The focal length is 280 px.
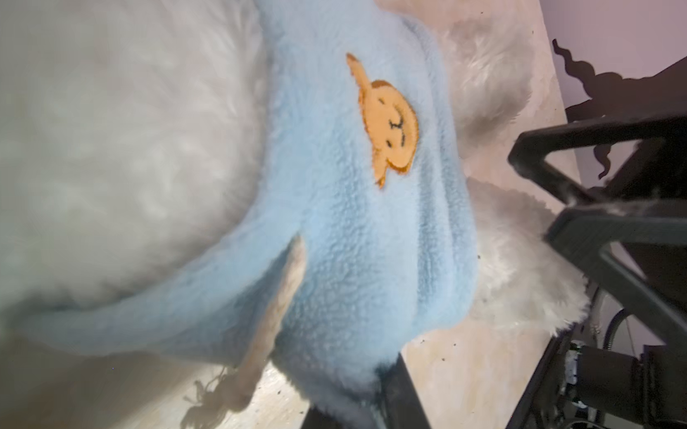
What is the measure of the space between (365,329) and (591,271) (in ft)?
0.268

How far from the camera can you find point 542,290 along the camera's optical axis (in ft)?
0.383

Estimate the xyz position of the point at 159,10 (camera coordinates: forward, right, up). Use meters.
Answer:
(0.051, -0.033, 0.034)

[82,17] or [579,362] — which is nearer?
[82,17]

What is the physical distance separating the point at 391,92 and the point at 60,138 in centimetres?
8.8

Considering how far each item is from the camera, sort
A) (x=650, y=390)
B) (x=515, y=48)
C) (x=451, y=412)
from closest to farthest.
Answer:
(x=515, y=48) → (x=451, y=412) → (x=650, y=390)

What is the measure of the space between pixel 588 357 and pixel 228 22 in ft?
1.475

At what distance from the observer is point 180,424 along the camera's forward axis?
0.403 feet

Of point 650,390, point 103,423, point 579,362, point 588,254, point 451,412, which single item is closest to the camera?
point 588,254

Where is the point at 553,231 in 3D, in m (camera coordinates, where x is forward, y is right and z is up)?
(0.089, 0.072, -0.005)

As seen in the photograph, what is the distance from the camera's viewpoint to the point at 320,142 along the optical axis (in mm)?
68

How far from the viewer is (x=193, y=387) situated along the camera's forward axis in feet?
0.416

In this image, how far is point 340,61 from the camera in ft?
0.268

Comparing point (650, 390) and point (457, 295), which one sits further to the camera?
point (650, 390)

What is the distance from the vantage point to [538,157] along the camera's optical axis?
0.402 feet

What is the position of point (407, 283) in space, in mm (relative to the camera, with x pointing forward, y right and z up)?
(84, 20, -20)

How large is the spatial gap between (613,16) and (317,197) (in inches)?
24.74

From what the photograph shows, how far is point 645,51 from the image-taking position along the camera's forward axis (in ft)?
1.283

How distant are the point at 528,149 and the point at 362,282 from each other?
105mm

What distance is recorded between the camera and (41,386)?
104 mm

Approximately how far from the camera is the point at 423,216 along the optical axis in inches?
3.97

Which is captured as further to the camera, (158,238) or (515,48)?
(515,48)

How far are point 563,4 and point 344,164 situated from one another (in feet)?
2.057
